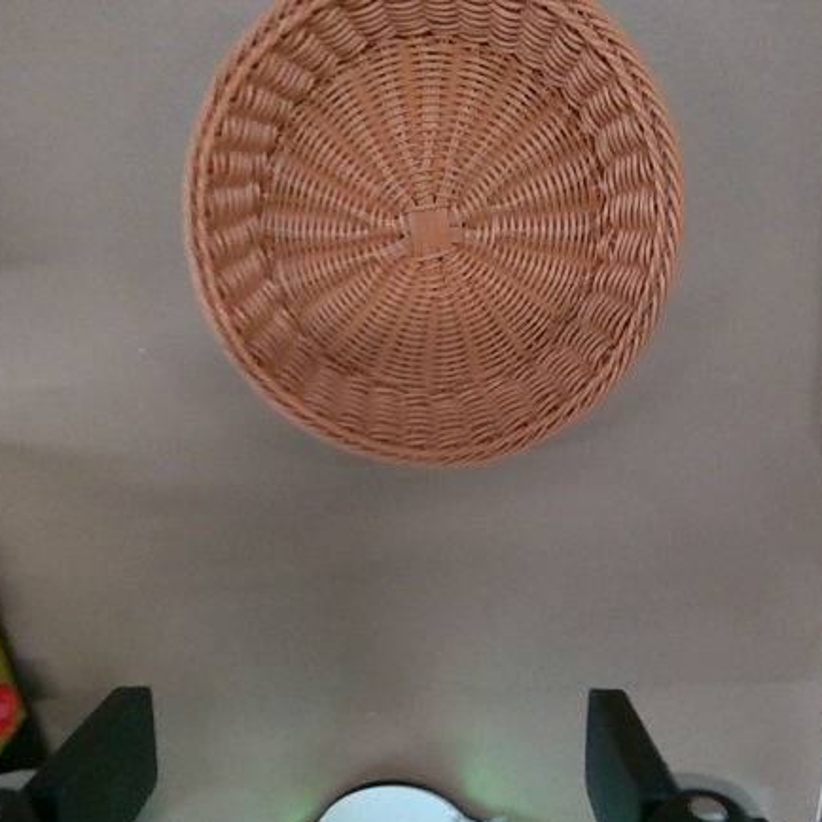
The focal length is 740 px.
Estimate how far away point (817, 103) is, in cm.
44.9
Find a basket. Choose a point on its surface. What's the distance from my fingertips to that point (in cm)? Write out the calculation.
Where the fingertips would meet: pixel (376, 699), depth ≈ 16.3 cm
Basket: pixel (436, 184), depth ≈ 45.6 cm
Ahead = object depth - fingertip depth = 45.6 - 16.3 = 29.3 cm
Right of the fingertips ≈ 1.5 cm
Down from the fingertips ≈ -22.6 cm
Distance = sqrt(ahead^2 + right^2 + down^2) = sqrt(29.3^2 + 1.5^2 + (-22.6)^2) = 37.0 cm
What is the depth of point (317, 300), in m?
0.488
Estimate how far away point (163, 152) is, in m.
0.464
